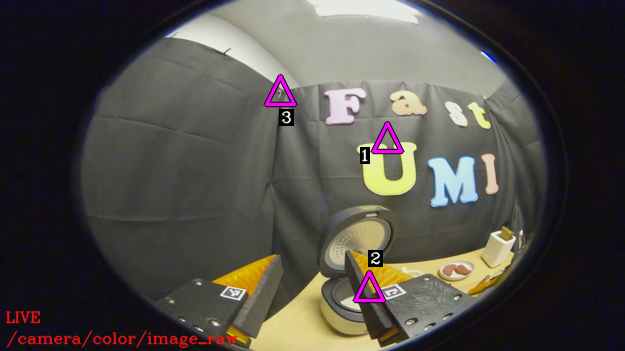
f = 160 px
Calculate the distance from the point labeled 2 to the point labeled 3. That's roughly 157 cm.
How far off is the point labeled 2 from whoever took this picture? Estimated at 8 cm.
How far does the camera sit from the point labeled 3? Approximately 124 cm.
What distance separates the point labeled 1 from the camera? 87 cm, roughly.
